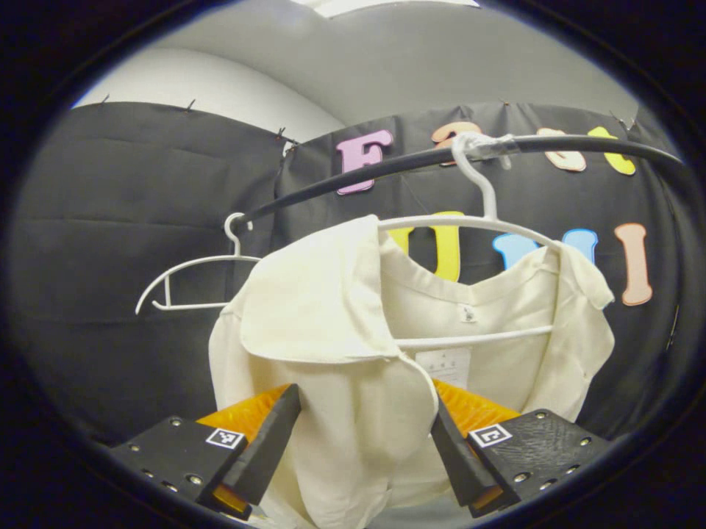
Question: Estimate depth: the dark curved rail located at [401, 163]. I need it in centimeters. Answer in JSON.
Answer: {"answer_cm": 21.7}

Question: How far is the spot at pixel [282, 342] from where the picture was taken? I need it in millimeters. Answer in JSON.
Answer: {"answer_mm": 110}

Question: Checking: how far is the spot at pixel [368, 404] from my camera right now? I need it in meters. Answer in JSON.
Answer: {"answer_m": 0.107}

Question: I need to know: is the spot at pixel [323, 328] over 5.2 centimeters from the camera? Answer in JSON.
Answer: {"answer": true}

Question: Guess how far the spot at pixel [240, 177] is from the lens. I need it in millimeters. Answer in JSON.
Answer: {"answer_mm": 984}

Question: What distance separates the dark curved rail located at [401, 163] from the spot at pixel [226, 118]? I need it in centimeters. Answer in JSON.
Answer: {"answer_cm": 125.1}

